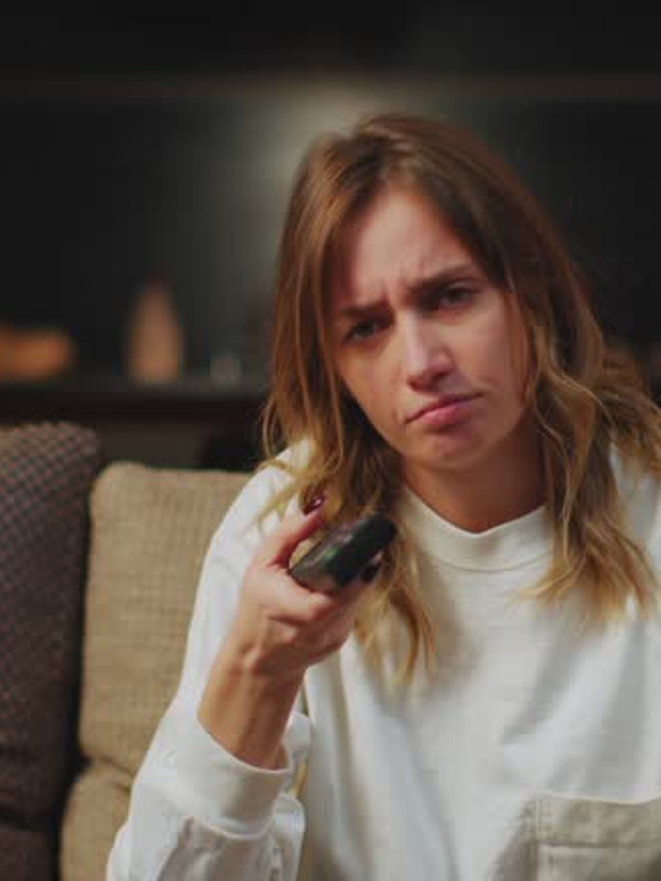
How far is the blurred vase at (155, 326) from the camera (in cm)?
440.6
